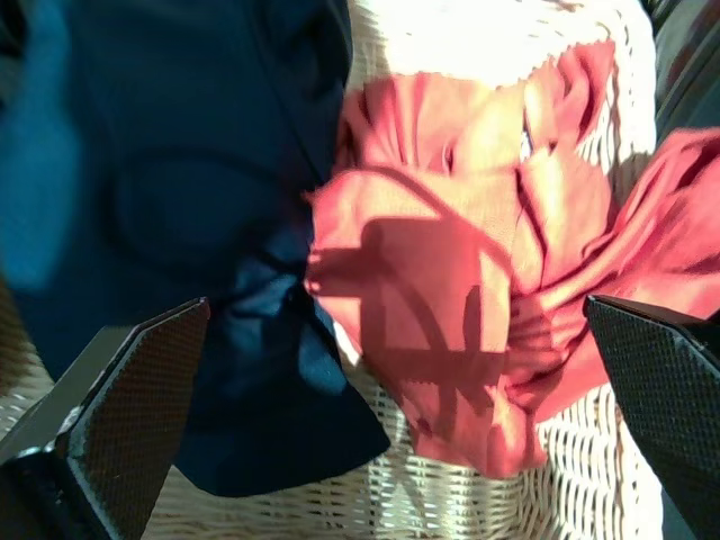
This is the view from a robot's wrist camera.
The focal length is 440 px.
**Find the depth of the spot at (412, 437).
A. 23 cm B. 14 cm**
A

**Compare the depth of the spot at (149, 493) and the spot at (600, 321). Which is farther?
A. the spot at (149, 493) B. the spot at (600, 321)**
B

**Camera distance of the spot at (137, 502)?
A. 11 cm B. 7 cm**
B

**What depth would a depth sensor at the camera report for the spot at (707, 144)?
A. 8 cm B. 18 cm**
B

